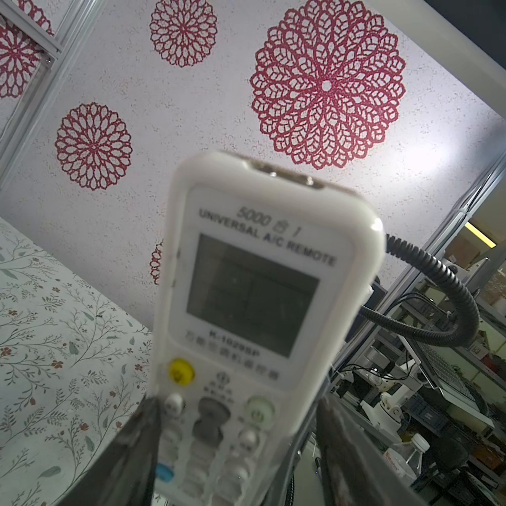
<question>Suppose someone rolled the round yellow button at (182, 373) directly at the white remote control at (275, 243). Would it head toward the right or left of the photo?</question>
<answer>Right.</answer>
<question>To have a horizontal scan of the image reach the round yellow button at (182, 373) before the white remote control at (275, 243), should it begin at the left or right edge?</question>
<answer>Left.</answer>
